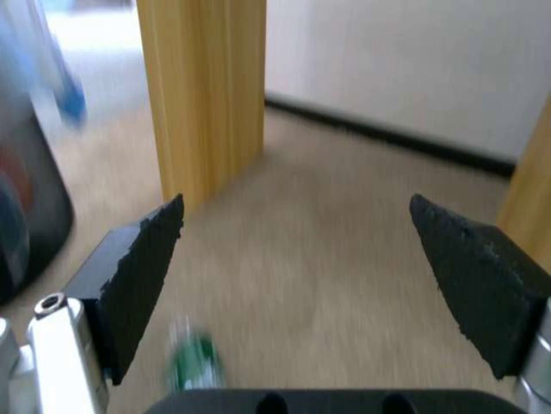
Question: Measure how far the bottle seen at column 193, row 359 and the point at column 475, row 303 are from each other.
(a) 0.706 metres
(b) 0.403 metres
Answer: b

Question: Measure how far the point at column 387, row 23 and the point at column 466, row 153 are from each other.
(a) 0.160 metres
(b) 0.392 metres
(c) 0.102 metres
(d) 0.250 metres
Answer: b

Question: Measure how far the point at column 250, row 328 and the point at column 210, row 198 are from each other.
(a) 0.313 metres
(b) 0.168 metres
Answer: a

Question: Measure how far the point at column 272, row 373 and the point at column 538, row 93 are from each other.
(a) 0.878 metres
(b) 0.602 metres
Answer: a

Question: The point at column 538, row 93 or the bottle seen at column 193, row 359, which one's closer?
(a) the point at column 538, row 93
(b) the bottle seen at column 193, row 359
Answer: b

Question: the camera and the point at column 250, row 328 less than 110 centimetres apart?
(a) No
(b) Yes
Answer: b

